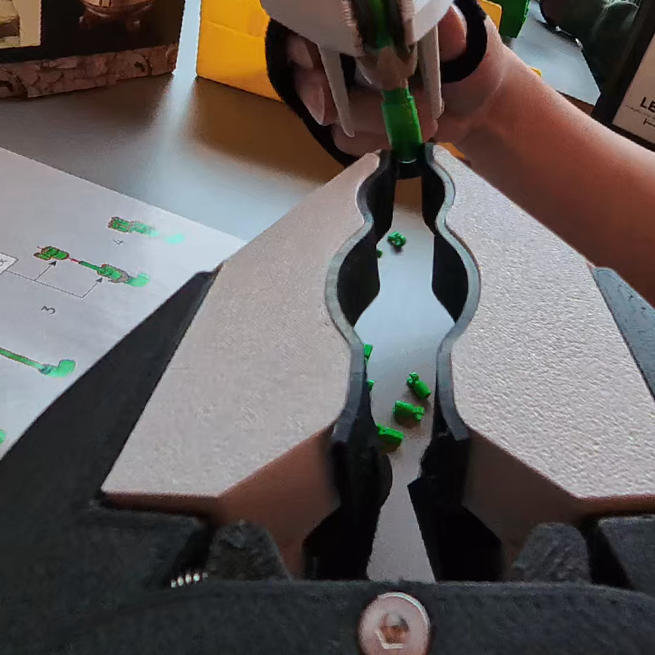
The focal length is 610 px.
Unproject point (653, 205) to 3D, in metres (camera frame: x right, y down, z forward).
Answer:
(0.191, -0.072, 0.324)

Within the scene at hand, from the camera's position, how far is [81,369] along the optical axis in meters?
0.28

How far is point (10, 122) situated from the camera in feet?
1.25

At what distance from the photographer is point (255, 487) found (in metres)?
0.07

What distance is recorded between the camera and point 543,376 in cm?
7.7

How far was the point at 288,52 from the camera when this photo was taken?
0.21 metres

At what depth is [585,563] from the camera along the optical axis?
0.06 meters

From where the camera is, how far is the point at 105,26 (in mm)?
408

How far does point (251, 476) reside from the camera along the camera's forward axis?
0.07 m

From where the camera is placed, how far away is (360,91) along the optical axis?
0.22 meters
